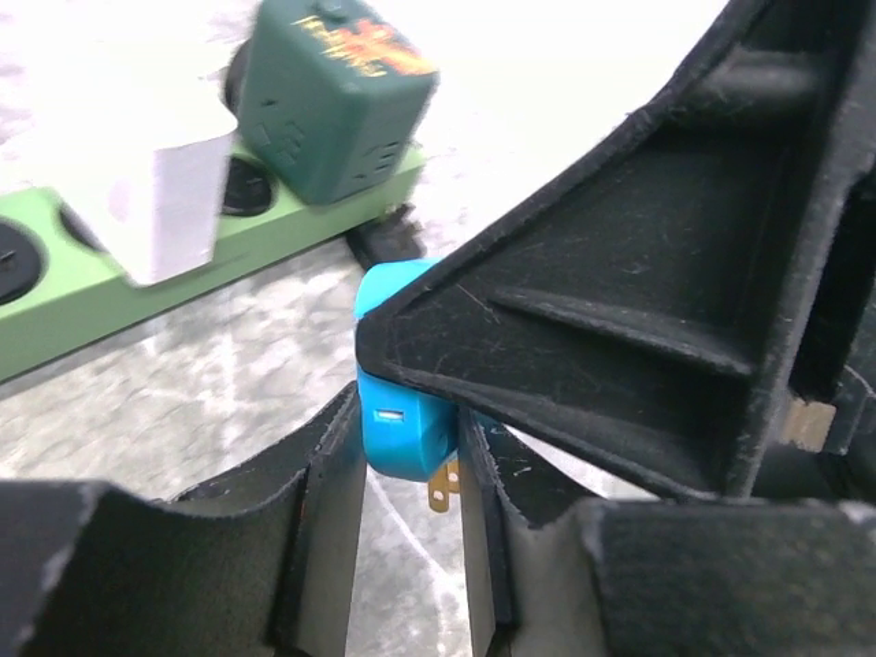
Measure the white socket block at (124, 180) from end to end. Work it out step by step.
Actual span ≈ 6.2 cm
Opposite edges: (111, 255), (149, 48)
Span in the image = √((149 − 111)² + (255 − 48)²) = 210 px
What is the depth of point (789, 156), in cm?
7.6
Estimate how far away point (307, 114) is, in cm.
19.7
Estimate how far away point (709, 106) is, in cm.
7.6
